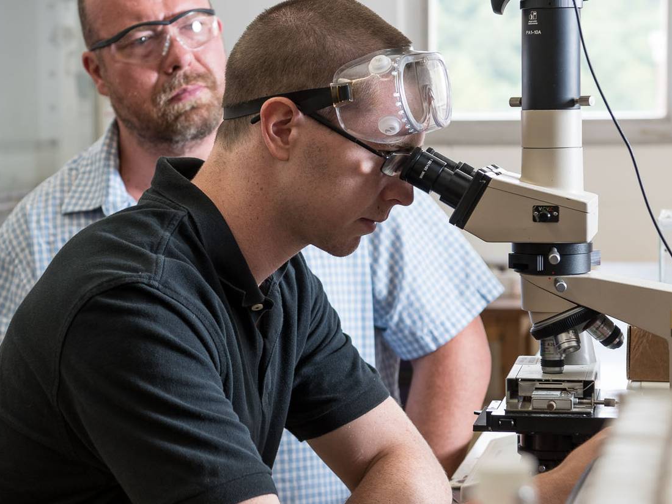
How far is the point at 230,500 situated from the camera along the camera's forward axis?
3.29 feet

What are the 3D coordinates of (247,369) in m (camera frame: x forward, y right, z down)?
(1.23, -0.10, 0.13)

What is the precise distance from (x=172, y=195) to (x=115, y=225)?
86mm

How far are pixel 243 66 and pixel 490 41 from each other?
3507mm

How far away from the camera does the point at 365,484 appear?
4.42 feet

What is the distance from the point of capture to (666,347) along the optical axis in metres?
1.40

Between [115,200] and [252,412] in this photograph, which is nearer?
[252,412]

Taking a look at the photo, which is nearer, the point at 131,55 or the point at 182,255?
the point at 182,255

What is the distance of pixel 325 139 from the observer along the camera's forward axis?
119 cm

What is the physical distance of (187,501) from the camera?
1.00 m

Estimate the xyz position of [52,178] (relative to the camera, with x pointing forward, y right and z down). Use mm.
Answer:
(2018, -525, -135)

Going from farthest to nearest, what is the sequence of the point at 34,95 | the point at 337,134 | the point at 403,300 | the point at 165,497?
the point at 34,95 → the point at 403,300 → the point at 337,134 → the point at 165,497

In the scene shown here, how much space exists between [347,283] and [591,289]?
31.3 inches

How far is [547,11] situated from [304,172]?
30 cm

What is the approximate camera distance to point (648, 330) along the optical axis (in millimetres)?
1138

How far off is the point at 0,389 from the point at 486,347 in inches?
42.6

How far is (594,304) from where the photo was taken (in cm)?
113

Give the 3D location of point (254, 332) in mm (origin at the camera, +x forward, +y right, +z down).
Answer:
(1234, -91, 90)

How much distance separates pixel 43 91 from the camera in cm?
397

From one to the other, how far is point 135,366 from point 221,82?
3.50ft

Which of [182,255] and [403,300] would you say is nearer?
[182,255]

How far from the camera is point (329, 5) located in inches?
49.0

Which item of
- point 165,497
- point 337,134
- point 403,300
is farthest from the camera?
point 403,300
